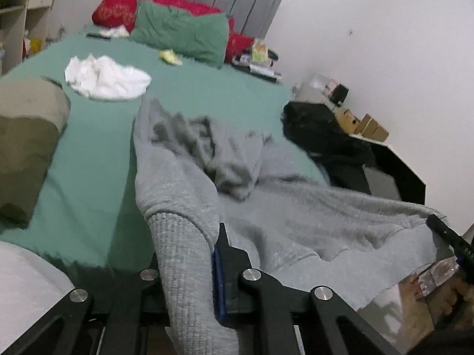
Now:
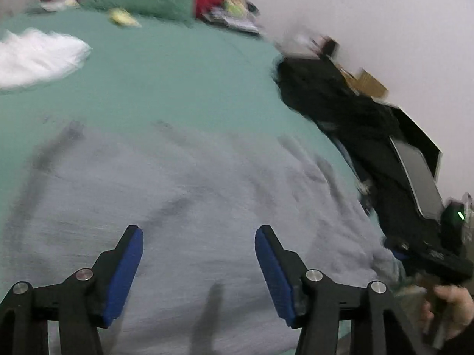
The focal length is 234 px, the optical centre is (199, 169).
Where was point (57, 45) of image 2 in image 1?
[130, 74]
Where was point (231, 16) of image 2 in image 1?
[255, 62]
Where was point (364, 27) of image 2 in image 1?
[372, 75]
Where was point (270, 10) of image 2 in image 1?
[290, 58]
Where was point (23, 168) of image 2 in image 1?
[123, 147]
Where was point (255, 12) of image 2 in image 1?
[276, 59]
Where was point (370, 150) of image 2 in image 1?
[344, 172]
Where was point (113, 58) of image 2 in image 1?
[168, 90]
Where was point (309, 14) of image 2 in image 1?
[324, 61]
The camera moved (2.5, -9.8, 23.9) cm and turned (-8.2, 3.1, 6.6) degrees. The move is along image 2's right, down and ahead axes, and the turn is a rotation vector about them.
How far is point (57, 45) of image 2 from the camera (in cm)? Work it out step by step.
In image 1: (130, 74)
Lens distortion: too large to triangulate
Estimated depth ≈ 41.0 cm
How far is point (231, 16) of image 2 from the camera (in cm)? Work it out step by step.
In image 1: (255, 62)
Lens distortion: too large to triangulate
Estimated depth ≈ 117.4 cm
